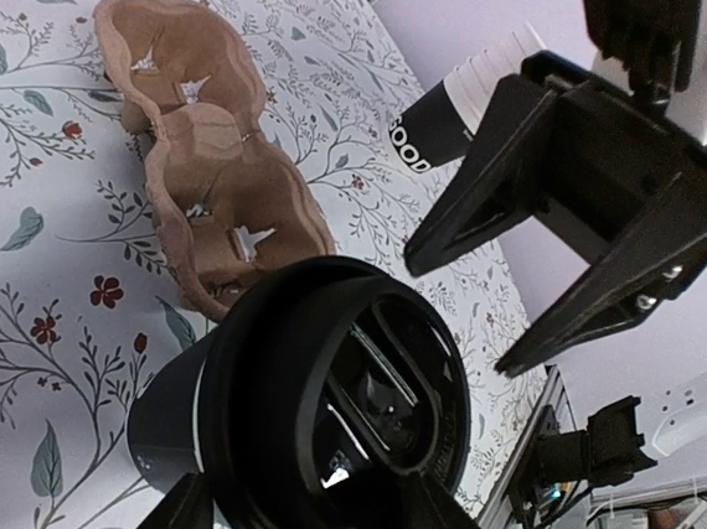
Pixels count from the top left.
Q1. If the carrier @ (211,175) is towed to the left on screen, is it being pulled toward the cup @ (335,398)?
A1. no

Q2. Starting your eye at the cup @ (335,398) in the image and moving it to the carrier @ (211,175), does your gaze move right or left?
A2. left

Q3. Would the camera flash's light be stronger by the time it reached the carrier @ (211,175) than at the cup @ (335,398)?
A3. no

Q4. Judging sizes from this photo as if everything were the same distance away, would you overestimate or underestimate the size of the carrier @ (211,175) relative to the cup @ (335,398)?
A4. underestimate

Q5. Ranking the objects by how close they appear to the image's bottom edge, closest first, does the cup @ (335,398) rank above the carrier @ (211,175)?
A5. yes

